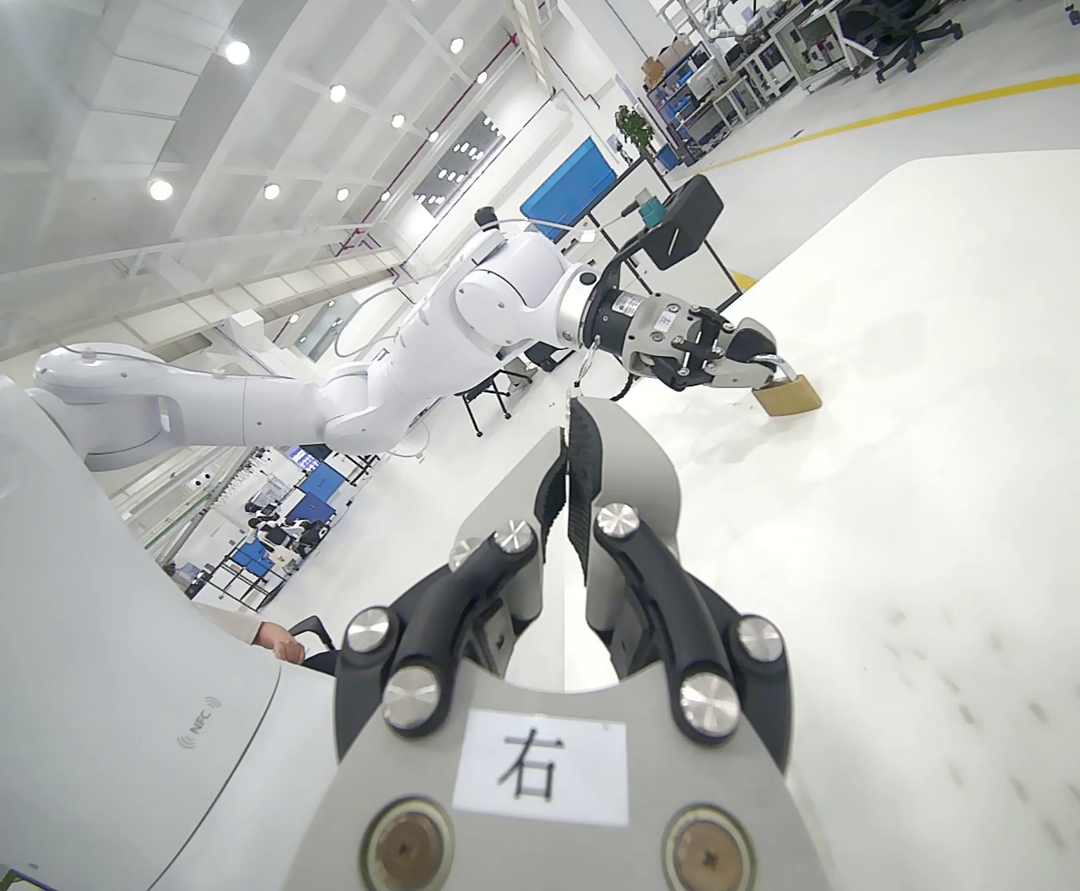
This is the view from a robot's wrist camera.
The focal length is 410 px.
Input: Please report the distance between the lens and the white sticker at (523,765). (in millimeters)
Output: 51
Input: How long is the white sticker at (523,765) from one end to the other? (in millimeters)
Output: 22
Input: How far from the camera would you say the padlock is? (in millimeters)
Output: 331
